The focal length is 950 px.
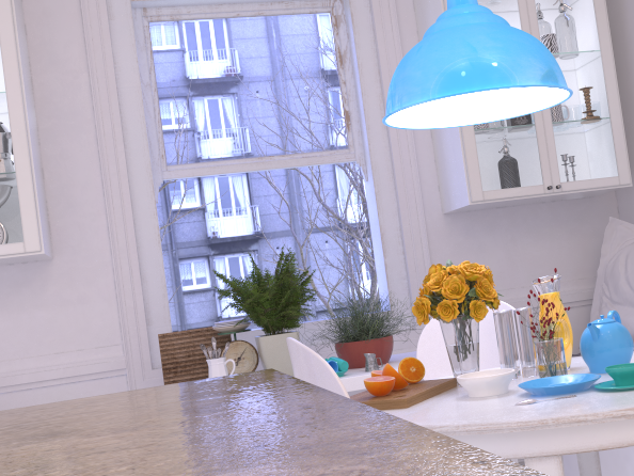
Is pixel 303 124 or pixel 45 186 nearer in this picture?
pixel 45 186

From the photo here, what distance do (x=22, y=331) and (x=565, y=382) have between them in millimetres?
2681

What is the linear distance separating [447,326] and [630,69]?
2.47 m

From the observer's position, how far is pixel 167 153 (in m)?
4.51

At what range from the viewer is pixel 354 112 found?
4.67m

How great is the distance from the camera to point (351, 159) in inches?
183

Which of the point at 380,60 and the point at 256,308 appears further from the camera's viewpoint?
the point at 380,60

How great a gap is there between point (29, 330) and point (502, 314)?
240 cm

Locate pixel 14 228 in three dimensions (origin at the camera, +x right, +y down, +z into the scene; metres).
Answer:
(-1.18, -0.03, 3.83)

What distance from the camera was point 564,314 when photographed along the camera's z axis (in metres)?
2.40

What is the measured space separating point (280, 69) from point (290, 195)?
10.7 feet

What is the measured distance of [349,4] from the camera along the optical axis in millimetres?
4610

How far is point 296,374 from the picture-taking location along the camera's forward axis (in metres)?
2.13

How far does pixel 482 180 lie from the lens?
13.8ft

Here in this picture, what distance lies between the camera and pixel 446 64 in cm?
257

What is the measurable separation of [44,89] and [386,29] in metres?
1.60

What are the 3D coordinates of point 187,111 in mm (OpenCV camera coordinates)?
(-606, -596, 4542)

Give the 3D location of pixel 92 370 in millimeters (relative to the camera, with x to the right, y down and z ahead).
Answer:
(-968, 577, 4203)

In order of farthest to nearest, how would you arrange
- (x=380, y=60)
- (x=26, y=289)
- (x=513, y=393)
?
(x=380, y=60), (x=26, y=289), (x=513, y=393)

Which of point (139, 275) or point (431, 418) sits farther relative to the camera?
point (139, 275)

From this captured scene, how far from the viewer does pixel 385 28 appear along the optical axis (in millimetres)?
4588

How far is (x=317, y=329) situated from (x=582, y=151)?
1.49 metres

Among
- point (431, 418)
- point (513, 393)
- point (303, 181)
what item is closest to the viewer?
point (431, 418)
